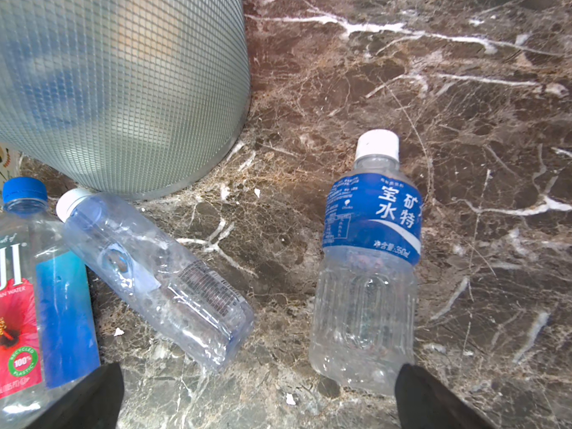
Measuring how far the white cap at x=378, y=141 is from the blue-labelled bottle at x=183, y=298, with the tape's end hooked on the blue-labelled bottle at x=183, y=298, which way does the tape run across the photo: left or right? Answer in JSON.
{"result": "right"}

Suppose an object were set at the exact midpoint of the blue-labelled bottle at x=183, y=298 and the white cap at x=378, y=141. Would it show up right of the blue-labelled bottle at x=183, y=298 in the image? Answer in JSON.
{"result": "yes"}

